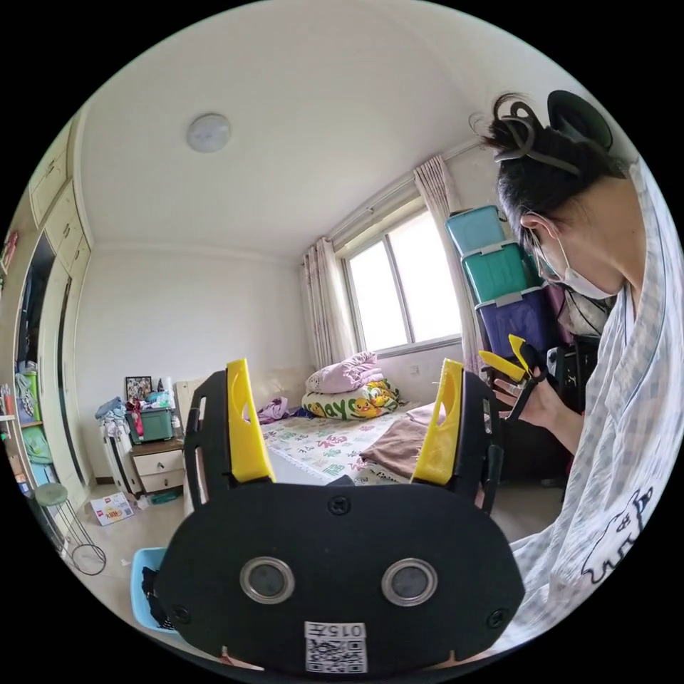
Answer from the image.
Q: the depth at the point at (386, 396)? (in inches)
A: 87.3
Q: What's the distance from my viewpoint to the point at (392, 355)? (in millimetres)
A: 2543
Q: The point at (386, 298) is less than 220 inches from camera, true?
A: yep
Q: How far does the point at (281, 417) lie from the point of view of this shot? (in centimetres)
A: 260.0
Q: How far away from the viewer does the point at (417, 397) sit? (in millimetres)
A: 2303
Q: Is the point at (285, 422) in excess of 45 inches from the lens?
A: yep
